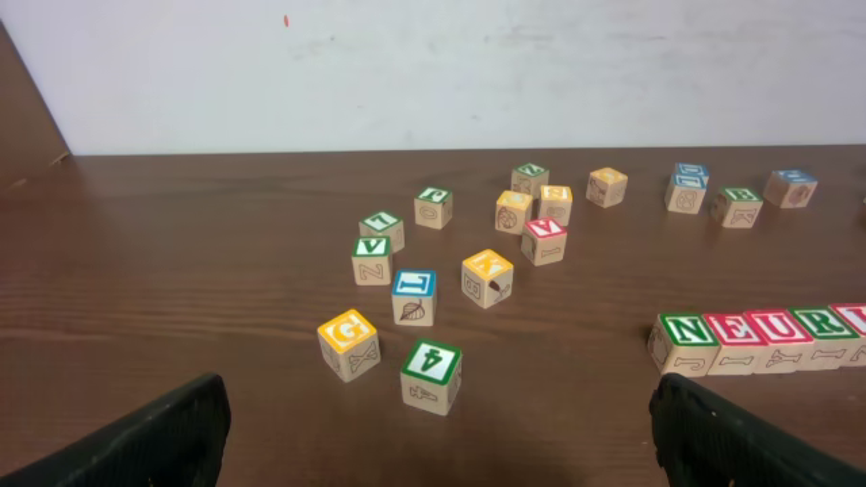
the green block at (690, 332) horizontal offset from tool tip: Right 0.166 metres
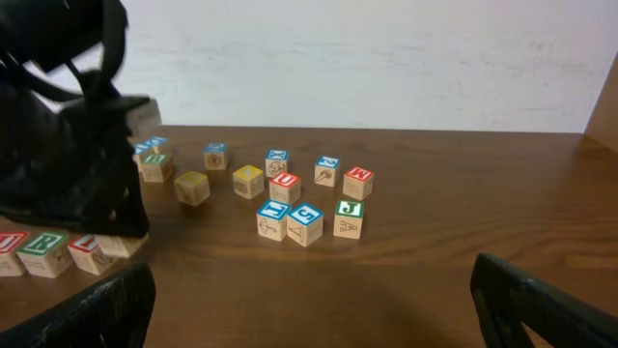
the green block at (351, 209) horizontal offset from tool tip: Right 0.049 metres
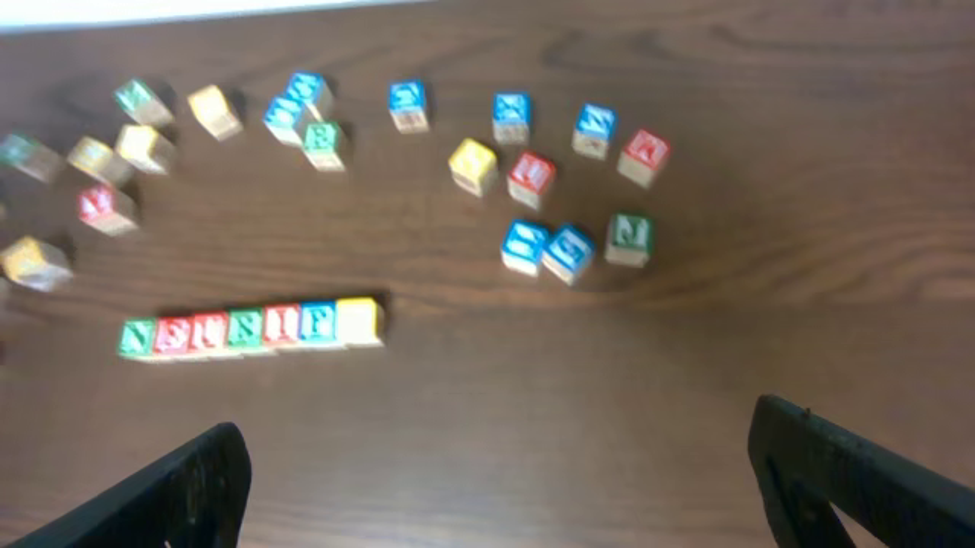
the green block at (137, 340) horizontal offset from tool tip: Left 0.280 metres
